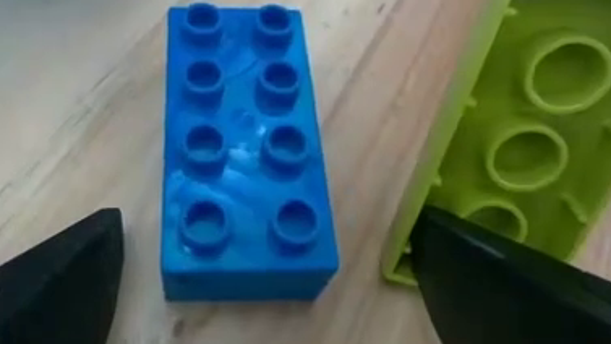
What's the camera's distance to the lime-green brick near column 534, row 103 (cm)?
Depth: 9.6 cm.
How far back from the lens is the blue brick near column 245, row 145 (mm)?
Roughly 104 mm from the viewpoint.
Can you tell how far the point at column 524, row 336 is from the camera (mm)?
Its depth is about 80 mm.
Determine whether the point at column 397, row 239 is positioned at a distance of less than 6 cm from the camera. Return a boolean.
False
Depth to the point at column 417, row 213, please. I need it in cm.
The camera is 10.7 cm from the point at column 417, row 213.
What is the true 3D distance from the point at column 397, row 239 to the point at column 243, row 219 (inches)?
They're about 1.3 in apart.
